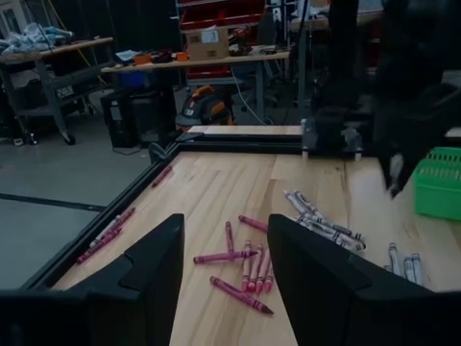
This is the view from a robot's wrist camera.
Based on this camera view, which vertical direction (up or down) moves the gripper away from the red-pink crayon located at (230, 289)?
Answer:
Up.
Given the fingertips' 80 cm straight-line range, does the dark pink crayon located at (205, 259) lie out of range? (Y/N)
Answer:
N.
